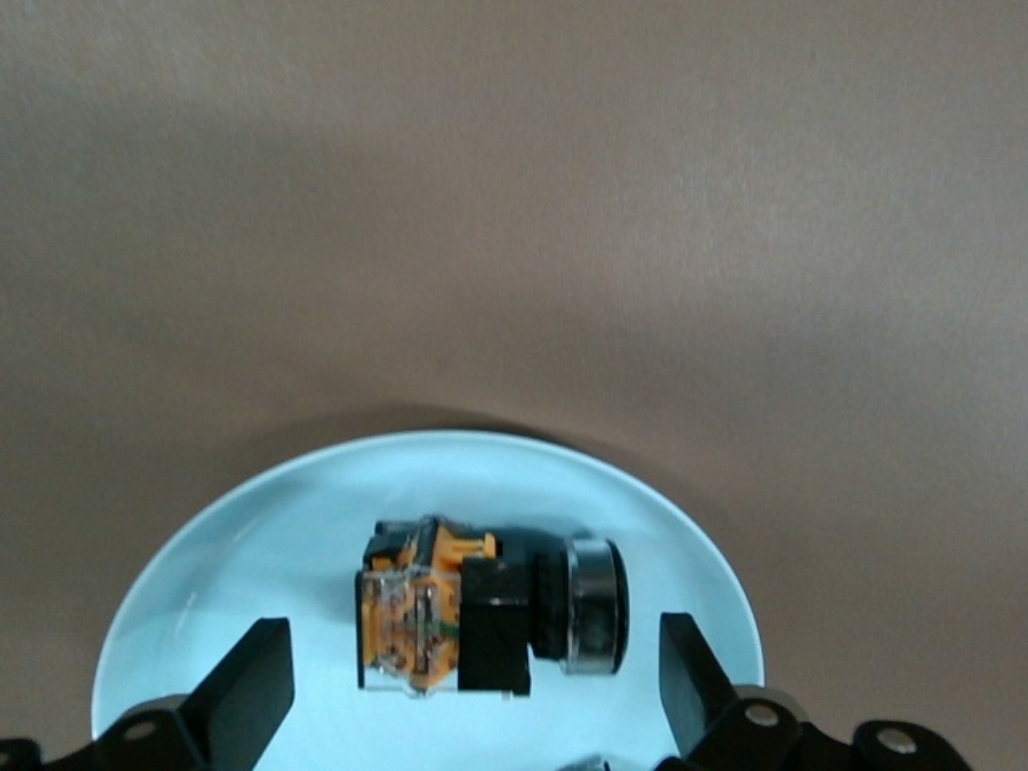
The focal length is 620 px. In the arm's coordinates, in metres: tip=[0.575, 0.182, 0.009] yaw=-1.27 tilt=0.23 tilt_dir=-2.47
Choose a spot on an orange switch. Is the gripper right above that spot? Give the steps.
Orange switch: at (484, 617)
Spot straight below the gripper: (480, 627)
Error right in the image ~ 0.001 m
Error up in the image ~ 0.012 m
Image right, in the arm's axes = (cos(yaw), sin(yaw)) = (cos(-1.27), sin(-1.27)) = (0.296, -0.955)
Image up, in the arm's axes = (-sin(yaw), cos(yaw)) = (0.955, 0.296)
Move = error right * image right + error up * image up = 0.001 * (0.296, -0.955) + 0.012 * (0.955, 0.296) = (0.012, 0.003) m
Goal = tip + move = (0.575, 0.182) + (0.012, 0.003) = (0.587, 0.185) m
Distance to move = sqrt(0.012**2 + 0.003**2) = 0.012 m
Lined up (within 0.02 m)? 0.012 < 0.02, so yes
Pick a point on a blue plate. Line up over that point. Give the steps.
Blue plate: at (243, 562)
Spot straight below the gripper: (480, 627)
Error right in the image ~ -0.065 m
Error up in the image ~ 0.015 m
Image right, in the arm's axes = (cos(yaw), sin(yaw)) = (cos(-1.27), sin(-1.27)) = (0.296, -0.955)
Image up, in the arm's axes = (-sin(yaw), cos(yaw)) = (0.955, 0.296)
Move = error right * image right + error up * image up = -0.065 * (0.296, -0.955) + 0.015 * (0.955, 0.296) = (-0.005, 0.067) m
Goal = tip + move = (0.575, 0.182) + (-0.005, 0.067) = (0.570, 0.249) m
Distance to move = sqrt((-0.005)**2 + 0.067**2) = 0.067 m
Lined up already (within 0.02 m)? 0.067 >= 0.02, so no
